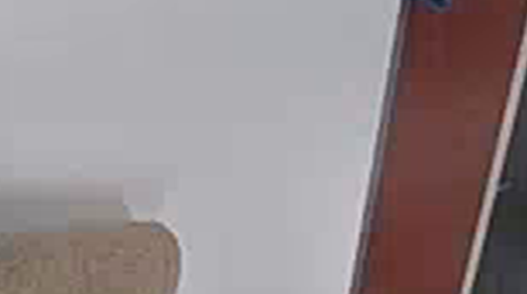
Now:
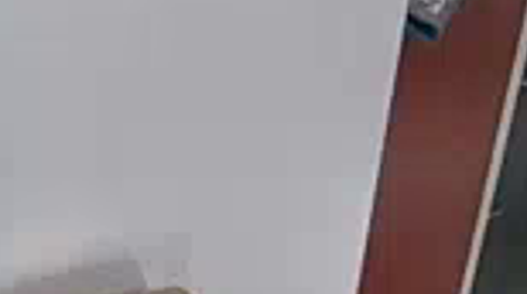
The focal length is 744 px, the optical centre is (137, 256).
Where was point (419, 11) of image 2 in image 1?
out of view
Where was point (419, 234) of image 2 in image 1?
[426, 207]
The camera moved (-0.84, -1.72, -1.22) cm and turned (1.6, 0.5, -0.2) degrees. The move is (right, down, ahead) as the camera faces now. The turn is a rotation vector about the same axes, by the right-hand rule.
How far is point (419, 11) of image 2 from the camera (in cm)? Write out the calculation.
In image 1: out of view, so can't triangulate
Estimated depth ≈ 188.6 cm
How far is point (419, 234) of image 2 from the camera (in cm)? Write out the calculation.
In image 1: (426, 207)
Lens distortion: small
With the camera's turn undone = (426, 207) rotated by (-1.6, -0.5, 0.2) degrees = (418, 229)
Shift in y = 229 − 234 = -5 px, too small to triangulate
Estimated depth ≈ 251.9 cm
